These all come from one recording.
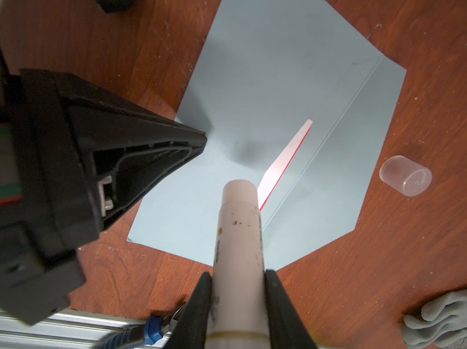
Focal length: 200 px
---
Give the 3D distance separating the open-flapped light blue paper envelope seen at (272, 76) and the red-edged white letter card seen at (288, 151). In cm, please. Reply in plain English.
Somewhere around 5.5 cm.
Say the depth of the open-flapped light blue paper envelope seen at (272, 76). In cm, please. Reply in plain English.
13.2 cm or so.
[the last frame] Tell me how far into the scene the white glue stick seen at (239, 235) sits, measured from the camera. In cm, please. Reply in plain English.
Close to 9.2 cm.
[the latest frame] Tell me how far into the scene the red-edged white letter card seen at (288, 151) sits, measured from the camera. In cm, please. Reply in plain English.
Maybe 15.8 cm.
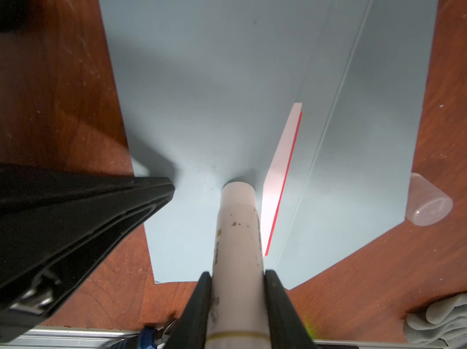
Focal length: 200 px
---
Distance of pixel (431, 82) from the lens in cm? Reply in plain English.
Approximately 10.3 cm.
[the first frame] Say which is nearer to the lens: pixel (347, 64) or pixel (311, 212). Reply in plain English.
The closer one is pixel (347, 64).
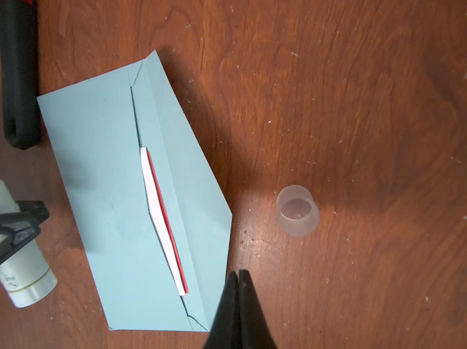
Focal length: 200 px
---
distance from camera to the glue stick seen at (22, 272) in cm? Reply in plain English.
Depth: 15.0 cm.
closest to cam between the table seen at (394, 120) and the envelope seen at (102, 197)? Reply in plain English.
The table, by the look of it.
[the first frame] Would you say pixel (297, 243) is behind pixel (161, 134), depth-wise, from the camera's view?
Yep
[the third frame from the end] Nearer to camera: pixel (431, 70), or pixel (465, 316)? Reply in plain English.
Pixel (431, 70), it seems.
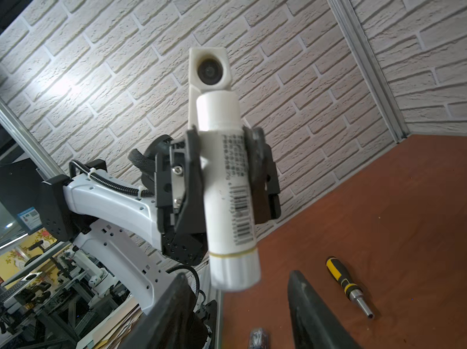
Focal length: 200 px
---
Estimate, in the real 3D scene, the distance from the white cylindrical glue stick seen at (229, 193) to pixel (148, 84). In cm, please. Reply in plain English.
The distance is about 64.8 cm.
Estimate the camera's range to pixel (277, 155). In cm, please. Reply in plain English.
Approximately 67.7 cm.
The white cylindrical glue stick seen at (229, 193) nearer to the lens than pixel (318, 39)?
Yep
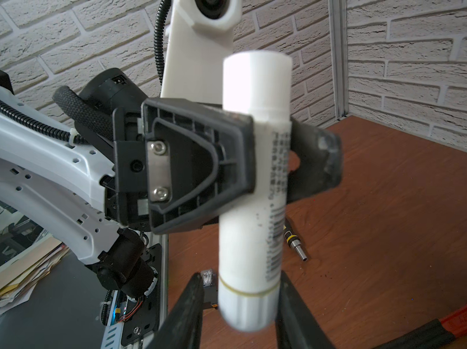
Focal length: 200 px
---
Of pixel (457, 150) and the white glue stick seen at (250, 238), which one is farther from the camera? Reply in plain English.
Pixel (457, 150), by depth.
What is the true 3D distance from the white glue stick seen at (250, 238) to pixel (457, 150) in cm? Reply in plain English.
Close to 62.0 cm.
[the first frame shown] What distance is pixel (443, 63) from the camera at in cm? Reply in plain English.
I'd say 13.9 cm.
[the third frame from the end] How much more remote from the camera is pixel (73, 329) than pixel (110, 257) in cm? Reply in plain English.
My estimate is 3.3 cm.
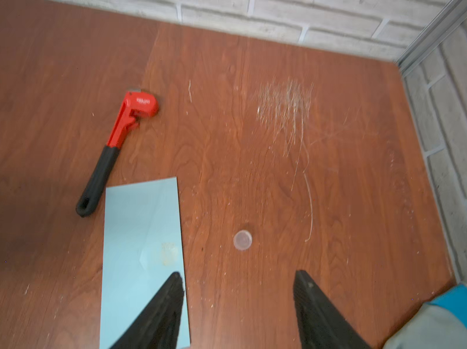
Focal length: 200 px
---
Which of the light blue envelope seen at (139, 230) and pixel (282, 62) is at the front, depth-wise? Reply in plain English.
The light blue envelope seen at (139, 230), by the look of it.
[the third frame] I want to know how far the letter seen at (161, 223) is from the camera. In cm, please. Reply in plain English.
I'd say 17.1 cm.
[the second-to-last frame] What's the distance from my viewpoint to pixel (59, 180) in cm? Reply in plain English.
Depth: 23.6 cm.
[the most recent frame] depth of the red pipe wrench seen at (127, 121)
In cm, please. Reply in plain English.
The red pipe wrench seen at (127, 121) sits about 34.6 cm away.
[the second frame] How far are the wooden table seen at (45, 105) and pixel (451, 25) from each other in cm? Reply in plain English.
~19.8 cm
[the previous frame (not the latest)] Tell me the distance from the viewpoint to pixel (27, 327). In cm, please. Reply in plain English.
Somewhere near 49.0 cm.
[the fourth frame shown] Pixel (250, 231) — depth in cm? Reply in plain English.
Roughly 9.5 cm from the viewpoint.
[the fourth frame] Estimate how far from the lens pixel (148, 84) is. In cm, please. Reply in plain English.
Roughly 61.6 cm from the viewpoint.
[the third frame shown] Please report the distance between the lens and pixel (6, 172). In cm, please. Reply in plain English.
Roughly 20.3 cm.
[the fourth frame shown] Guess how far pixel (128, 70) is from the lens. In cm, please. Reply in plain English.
That's 60.6 cm.
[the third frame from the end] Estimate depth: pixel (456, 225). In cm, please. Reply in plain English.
It's about 31.8 cm away.
